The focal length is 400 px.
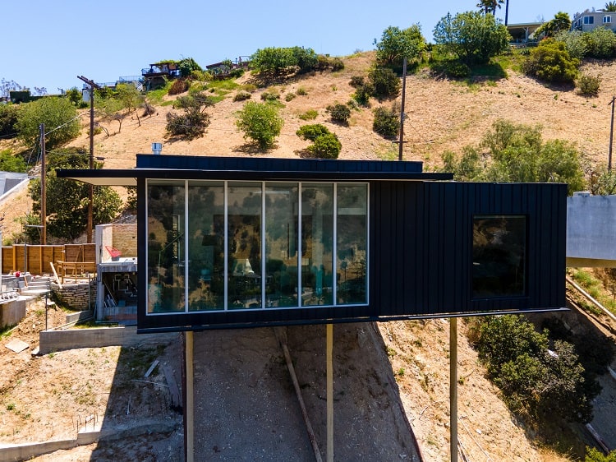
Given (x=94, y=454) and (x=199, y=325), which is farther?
(x=94, y=454)

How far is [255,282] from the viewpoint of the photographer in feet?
26.4

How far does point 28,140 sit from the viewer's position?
123ft

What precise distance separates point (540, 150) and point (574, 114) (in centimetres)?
1870

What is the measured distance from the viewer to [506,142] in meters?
28.8

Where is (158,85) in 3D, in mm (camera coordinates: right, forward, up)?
(-18900, 51031, 18382)

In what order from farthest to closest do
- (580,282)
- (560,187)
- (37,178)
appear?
(37,178), (580,282), (560,187)

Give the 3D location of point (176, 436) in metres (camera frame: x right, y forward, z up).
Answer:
(-3.53, 10.84, -5.49)

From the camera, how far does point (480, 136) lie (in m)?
34.2

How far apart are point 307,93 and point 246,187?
37334 millimetres

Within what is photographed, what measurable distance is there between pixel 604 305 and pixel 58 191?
28067 millimetres

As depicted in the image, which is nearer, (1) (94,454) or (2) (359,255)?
(2) (359,255)

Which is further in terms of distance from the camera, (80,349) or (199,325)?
(80,349)

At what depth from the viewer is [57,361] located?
13008mm

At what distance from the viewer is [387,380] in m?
12.6

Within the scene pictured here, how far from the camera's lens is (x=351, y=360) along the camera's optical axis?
12891mm

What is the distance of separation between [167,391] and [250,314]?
19.6 ft

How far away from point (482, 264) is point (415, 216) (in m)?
1.95

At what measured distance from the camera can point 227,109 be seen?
1574 inches

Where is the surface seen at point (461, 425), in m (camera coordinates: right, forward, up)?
(4.60, 12.16, -5.83)

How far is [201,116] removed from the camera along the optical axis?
36.4 metres

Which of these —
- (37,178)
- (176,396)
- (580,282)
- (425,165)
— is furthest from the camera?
(425,165)

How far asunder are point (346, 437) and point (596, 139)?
33.9 meters
